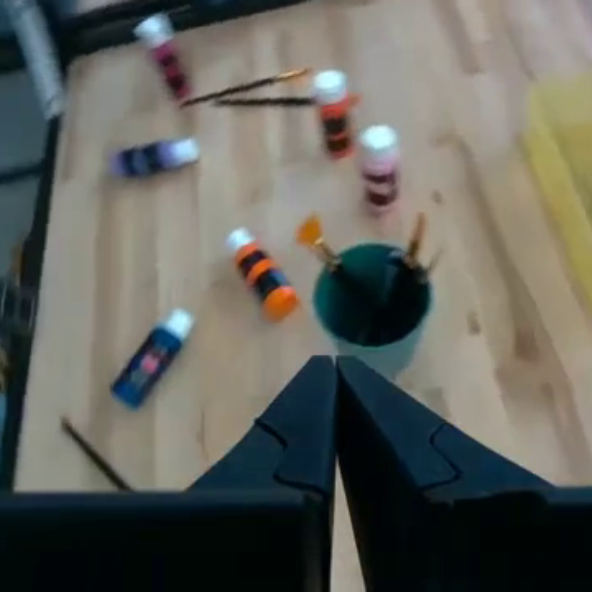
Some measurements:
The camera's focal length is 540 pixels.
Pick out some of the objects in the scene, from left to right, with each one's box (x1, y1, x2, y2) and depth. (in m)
1. blue paint bottle: [112, 309, 194, 408], 0.501 m
2. purple paint bottle: [112, 138, 199, 178], 0.619 m
3. pink paint bottle: [135, 15, 191, 102], 0.616 m
4. orange paint bottle: [227, 229, 299, 322], 0.517 m
5. green cup: [312, 243, 432, 378], 0.430 m
6. orange paint bottle: [314, 71, 354, 160], 0.527 m
7. pink paint bottle: [358, 125, 400, 214], 0.478 m
8. paintbrush: [373, 212, 429, 342], 0.392 m

